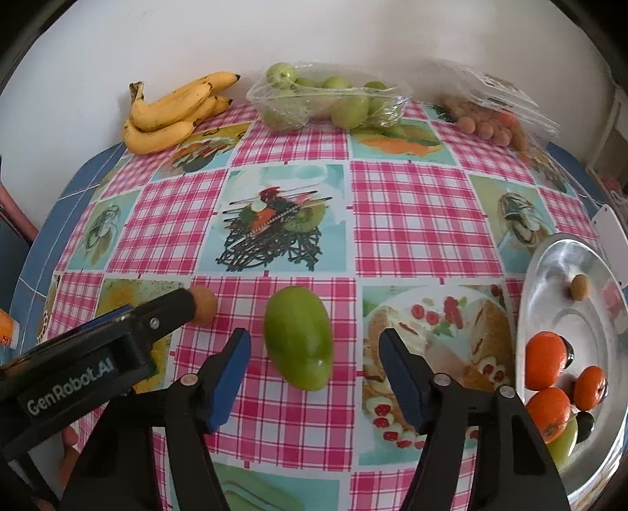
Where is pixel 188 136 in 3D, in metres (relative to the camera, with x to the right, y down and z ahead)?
(-0.180, -0.193, 0.275)

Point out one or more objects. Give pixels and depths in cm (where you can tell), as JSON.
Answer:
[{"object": "green mango", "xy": [298, 338], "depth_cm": 11.0}, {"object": "pink-checked tablecloth", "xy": [412, 204], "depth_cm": 18.1}, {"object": "plain white wall", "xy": [353, 35]}]

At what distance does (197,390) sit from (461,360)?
14.3 cm

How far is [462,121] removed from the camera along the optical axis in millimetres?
229

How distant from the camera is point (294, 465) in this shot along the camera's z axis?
0.338 feet

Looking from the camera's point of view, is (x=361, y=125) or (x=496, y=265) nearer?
(x=496, y=265)

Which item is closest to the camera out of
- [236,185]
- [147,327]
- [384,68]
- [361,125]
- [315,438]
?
[147,327]

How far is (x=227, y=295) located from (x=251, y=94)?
0.21m

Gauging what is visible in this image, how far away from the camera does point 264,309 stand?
0.492 feet

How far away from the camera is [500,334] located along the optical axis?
125 millimetres

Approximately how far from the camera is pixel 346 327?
141 mm

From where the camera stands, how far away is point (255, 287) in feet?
0.52

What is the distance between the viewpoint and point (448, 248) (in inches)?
6.30

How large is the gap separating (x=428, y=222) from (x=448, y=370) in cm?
11.1

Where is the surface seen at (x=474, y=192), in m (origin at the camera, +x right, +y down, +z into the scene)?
(0.154, -0.075, 0.184)

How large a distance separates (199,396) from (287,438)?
2.88 inches

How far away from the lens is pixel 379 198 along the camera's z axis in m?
0.19

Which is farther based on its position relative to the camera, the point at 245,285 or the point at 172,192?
the point at 172,192
